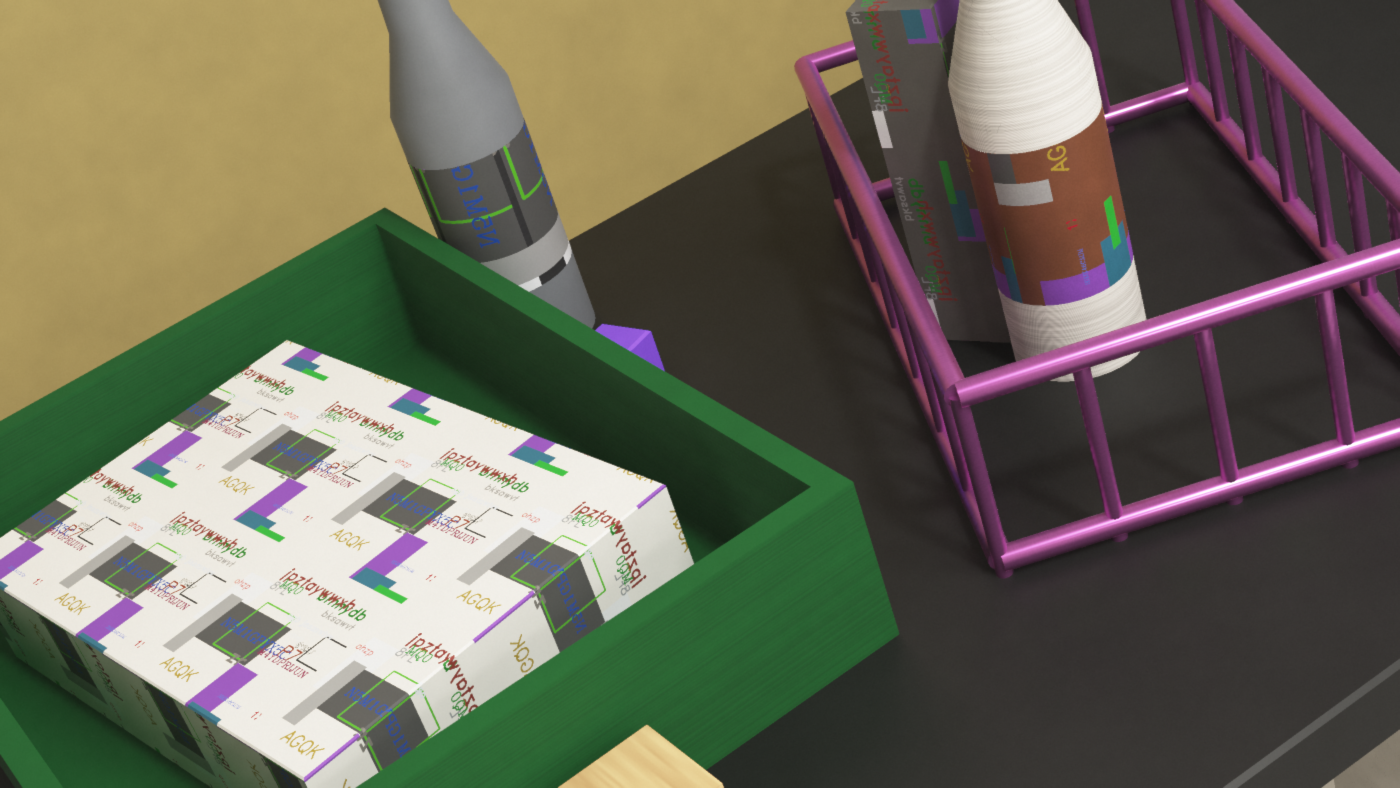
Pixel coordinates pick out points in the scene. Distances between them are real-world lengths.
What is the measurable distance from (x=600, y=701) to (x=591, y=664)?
1.6 centimetres

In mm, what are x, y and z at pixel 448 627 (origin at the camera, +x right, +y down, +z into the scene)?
(-96, 89, 844)

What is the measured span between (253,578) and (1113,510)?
0.348 metres

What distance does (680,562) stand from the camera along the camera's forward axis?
89.9cm

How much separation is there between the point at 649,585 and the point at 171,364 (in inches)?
12.55

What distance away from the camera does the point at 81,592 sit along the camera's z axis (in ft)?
3.081

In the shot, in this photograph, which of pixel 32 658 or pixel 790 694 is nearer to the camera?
pixel 790 694

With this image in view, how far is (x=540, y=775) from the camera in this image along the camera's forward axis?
30.87 inches

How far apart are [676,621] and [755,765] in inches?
2.68

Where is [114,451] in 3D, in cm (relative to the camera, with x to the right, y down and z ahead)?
(-28.5, 2.8, 108.1)

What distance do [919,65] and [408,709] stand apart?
344 millimetres

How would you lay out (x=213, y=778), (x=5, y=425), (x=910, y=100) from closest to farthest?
(x=213, y=778) < (x=910, y=100) < (x=5, y=425)

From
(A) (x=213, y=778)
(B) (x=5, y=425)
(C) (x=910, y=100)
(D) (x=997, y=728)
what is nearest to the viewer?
(D) (x=997, y=728)

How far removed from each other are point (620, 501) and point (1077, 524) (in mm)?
179

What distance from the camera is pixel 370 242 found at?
1.121 metres

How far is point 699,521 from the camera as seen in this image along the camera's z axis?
0.948 metres

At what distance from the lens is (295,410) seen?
1.016 meters

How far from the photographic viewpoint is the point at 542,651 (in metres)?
0.859

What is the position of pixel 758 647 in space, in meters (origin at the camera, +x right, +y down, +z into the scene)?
(0.022, 0.094, 0.822)

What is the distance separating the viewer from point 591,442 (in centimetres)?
101.4

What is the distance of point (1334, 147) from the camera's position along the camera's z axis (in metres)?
1.067
